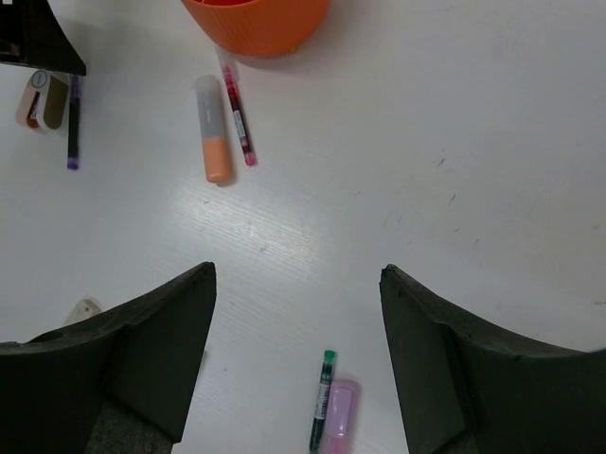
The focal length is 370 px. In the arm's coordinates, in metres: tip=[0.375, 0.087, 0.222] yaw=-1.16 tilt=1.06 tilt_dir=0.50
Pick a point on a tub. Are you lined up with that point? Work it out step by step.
Tub: pixel (257, 19)
Where the gripper would land, going straight down: (343, 285)
Error right in the picture: about -0.063 m
Error up in the picture: about 0.224 m
Picture right, in the arm's axes = (cos(yaw), sin(yaw)) = (cos(-1.16), sin(-1.16)) = (0.399, -0.917)
Picture up, in the arm's axes = (-sin(yaw), cos(yaw)) = (0.917, 0.399)
Move = error right * picture right + error up * picture up = -0.063 * (0.399, -0.917) + 0.224 * (0.917, 0.399) = (0.180, 0.147) m
Goal = tip + move = (0.375, 0.087) + (0.180, 0.147) = (0.555, 0.234) m
Length of the move = sqrt(0.180^2 + 0.147^2) = 0.232 m
Lined up (within 0.02 m)? 0.232 >= 0.02, so no
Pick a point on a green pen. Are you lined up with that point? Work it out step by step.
Green pen: pixel (322, 411)
Where the gripper would land, going straight down: (343, 285)
Error right in the picture: about -0.020 m
Error up in the picture: about -0.110 m
Picture right, in the arm's axes = (cos(yaw), sin(yaw)) = (cos(-1.16), sin(-1.16)) = (0.399, -0.917)
Picture up, in the arm's axes = (-sin(yaw), cos(yaw)) = (0.917, 0.399)
Move = error right * picture right + error up * picture up = -0.020 * (0.399, -0.917) + (-0.110) * (0.917, 0.399) = (-0.109, -0.026) m
Goal = tip + move = (0.375, 0.087) + (-0.109, -0.026) = (0.266, 0.061) m
Length of the move = sqrt((-0.109)^2 + (-0.026)^2) = 0.112 m
Lined up (within 0.02 m)? 0.112 >= 0.02, so no
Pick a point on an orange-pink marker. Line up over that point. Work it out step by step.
Orange-pink marker: pixel (213, 128)
Where the gripper would land, going straight down: (343, 285)
Error right in the picture: about -0.128 m
Error up in the picture: about 0.158 m
Picture right, in the arm's axes = (cos(yaw), sin(yaw)) = (cos(-1.16), sin(-1.16)) = (0.399, -0.917)
Picture up, in the arm's axes = (-sin(yaw), cos(yaw)) = (0.917, 0.399)
Move = error right * picture right + error up * picture up = -0.128 * (0.399, -0.917) + 0.158 * (0.917, 0.399) = (0.094, 0.180) m
Goal = tip + move = (0.375, 0.087) + (0.094, 0.180) = (0.469, 0.267) m
Length of the move = sqrt(0.094^2 + 0.180^2) = 0.203 m
Already lined up (within 0.02 m)? 0.203 >= 0.02, so no
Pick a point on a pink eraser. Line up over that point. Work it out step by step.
Pink eraser: pixel (340, 416)
Where the gripper would land, going straight down: (343, 285)
Error right in the picture: about -0.005 m
Error up in the picture: about -0.114 m
Picture right, in the arm's axes = (cos(yaw), sin(yaw)) = (cos(-1.16), sin(-1.16)) = (0.399, -0.917)
Picture up, in the arm's axes = (-sin(yaw), cos(yaw)) = (0.917, 0.399)
Move = error right * picture right + error up * picture up = -0.005 * (0.399, -0.917) + (-0.114) * (0.917, 0.399) = (-0.107, -0.041) m
Goal = tip + move = (0.375, 0.087) + (-0.107, -0.041) = (0.268, 0.046) m
Length of the move = sqrt((-0.107)^2 + (-0.041)^2) = 0.115 m
Already lined up (within 0.02 m)? 0.115 >= 0.02, so no
